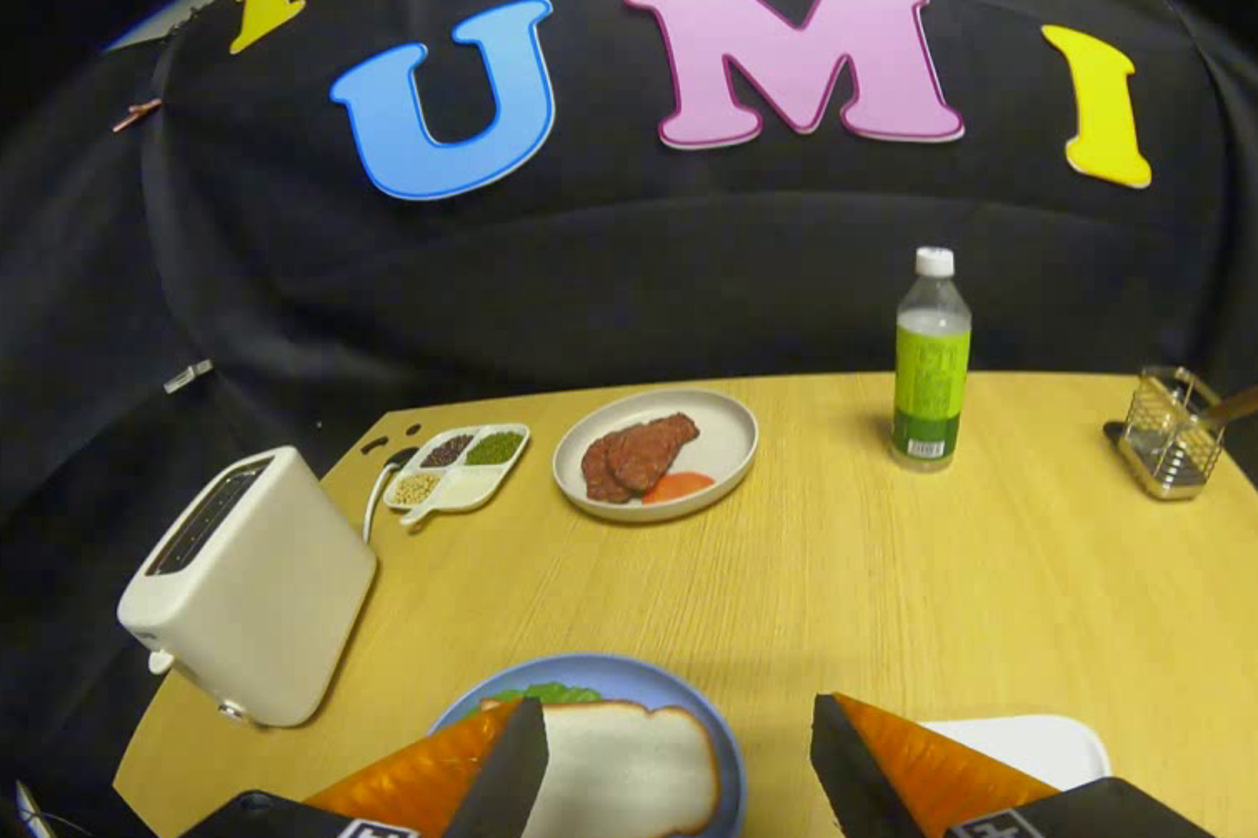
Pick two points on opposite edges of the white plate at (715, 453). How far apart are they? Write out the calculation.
Physical size ≈ 20.5 cm
Edges: (554, 476), (756, 435)
Apparent size = √((756 - 554)² + (476 - 435)²) = 206 px
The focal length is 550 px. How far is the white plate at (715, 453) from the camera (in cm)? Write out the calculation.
Depth = focal length × physical size / apparent size = 550 × 20.5 / 206 = 54.7 cm
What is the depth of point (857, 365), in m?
0.670
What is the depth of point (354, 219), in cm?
58.4
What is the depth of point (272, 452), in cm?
38.1
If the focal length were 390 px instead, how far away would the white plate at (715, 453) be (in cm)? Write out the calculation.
Depth = focal length × physical size / apparent size = 390 × 20.5 / 206 = 38.8 cm
